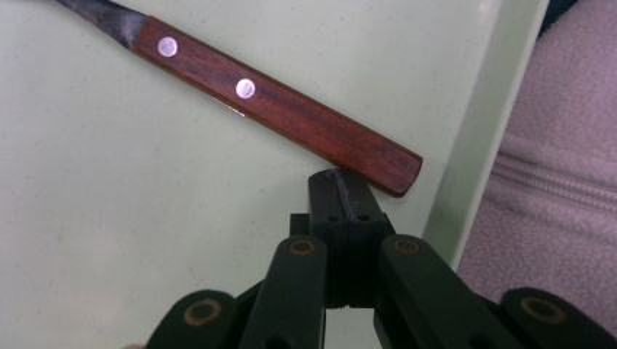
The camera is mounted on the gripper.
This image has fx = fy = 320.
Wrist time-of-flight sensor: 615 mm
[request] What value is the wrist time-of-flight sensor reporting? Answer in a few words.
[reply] 615 mm
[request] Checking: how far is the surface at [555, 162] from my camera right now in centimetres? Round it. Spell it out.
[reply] twelve centimetres
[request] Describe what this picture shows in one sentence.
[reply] A black gripper is next to the riveted brown wooden handle of a utensil lying in a pale tray, with purple fleecy fabric and a zip to the right.
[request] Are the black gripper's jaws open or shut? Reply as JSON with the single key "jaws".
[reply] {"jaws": "shut"}
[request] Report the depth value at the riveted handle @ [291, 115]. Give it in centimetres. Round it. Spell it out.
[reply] eleven centimetres
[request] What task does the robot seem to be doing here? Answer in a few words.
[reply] handling a utensil in a tray
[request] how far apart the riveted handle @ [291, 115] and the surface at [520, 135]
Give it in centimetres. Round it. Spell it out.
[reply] nine centimetres
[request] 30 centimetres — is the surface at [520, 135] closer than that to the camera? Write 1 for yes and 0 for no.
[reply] 1
